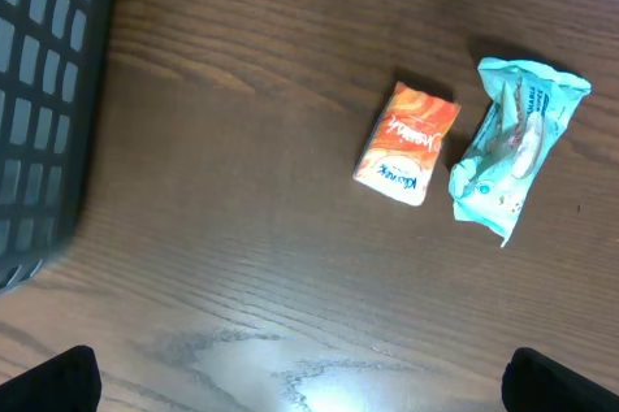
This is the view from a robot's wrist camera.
Q: Suppose the teal packet at x=537, y=92 is moved to where the orange packet at x=395, y=167 now sits. Which way does it go in the image, left or right?
A: left
Q: If the image is turned a quarter turn counterclockwise, does the orange packet at x=395, y=167 end up lower or higher than the teal packet at x=537, y=92?
A: lower
